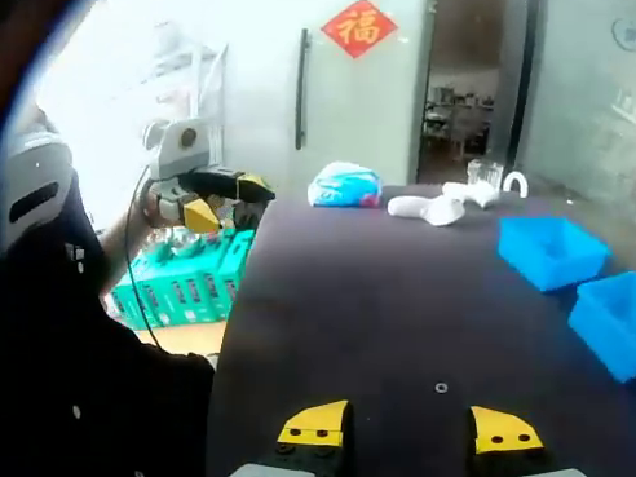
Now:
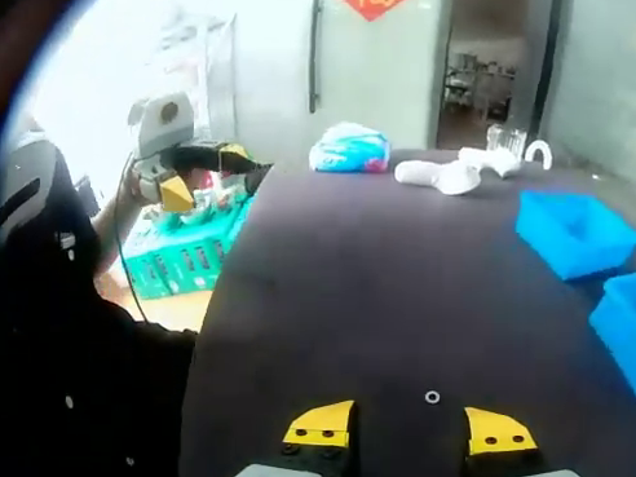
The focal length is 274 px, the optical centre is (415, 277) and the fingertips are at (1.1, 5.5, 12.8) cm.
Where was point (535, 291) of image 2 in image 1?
[519, 304]
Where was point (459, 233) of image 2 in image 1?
[448, 258]
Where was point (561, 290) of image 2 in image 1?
[542, 300]
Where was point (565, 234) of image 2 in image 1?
[542, 252]
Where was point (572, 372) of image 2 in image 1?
[556, 366]
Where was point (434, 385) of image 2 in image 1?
[440, 380]
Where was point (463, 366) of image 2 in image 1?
[462, 365]
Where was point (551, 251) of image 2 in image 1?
[530, 268]
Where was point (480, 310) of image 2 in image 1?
[472, 320]
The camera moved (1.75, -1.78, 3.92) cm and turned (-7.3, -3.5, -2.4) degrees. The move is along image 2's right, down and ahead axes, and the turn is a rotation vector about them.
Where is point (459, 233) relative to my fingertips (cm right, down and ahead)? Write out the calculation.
In image 1: (448, 258)
Lens distortion: small
With the camera's turn undone = (448, 258) rotated by (7.3, 3.5, 2.4) degrees = (467, 224)
Shift in y = 224 - 233 = -9 px, too small to triangulate
Depth ≈ 32.7 cm
Right of the camera ≈ 5.4 cm
Down from the camera ≈ -5.4 cm
Offset = (right, down, depth) - fingertips = (5.4, -5.4, 32.7) - (1.1, 5.5, 12.8) = (4.3, -10.9, 19.9) cm
Between the fingers? no
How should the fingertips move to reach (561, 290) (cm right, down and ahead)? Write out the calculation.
In image 1: (542, 300)
Lens distortion: too large to triangulate
Depth ≈ 26.8 cm
Right of the camera ≈ 15.9 cm
Down from the camera ≈ 1.4 cm
Offset = (right, down, depth) - fingertips = (15.9, 1.4, 26.8) - (1.1, 5.5, 12.8) = (14.8, -4.1, 14.0) cm
Between the fingers? no
